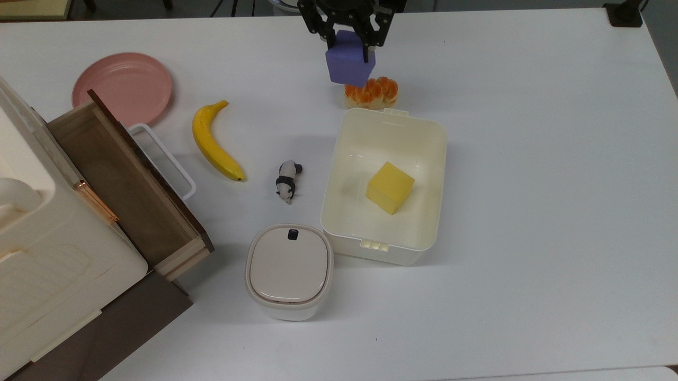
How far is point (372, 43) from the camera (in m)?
0.70
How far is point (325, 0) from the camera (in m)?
0.62
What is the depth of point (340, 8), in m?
0.62
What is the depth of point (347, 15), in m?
0.65
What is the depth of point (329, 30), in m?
0.69
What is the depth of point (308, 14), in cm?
68.6
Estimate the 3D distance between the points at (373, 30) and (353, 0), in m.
0.10
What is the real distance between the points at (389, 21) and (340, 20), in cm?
7.5
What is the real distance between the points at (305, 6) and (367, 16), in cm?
9.2
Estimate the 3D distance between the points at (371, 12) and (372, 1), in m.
0.01
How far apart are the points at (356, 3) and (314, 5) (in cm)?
8.4
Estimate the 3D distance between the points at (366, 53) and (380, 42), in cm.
3.8
